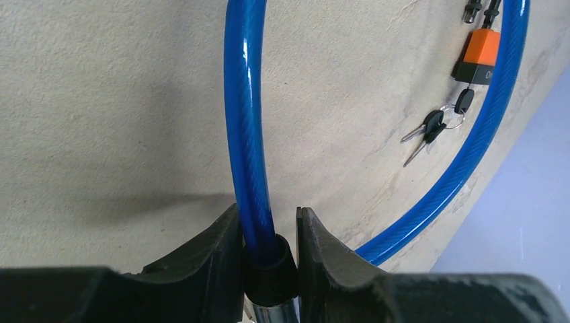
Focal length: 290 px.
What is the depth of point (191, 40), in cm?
11.2
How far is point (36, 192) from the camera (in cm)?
10.4
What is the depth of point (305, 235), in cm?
10.0
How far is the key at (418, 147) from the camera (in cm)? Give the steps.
Physical span: about 4.9 cm
Opposite edges: (405, 161), (443, 123)
Span in the image = sqrt((443 - 405)^2 + (161 - 123)^2) = 54 px
Depth = focal length * physical span / span in the image = 290 * 4.9 / 54 = 26.3 cm
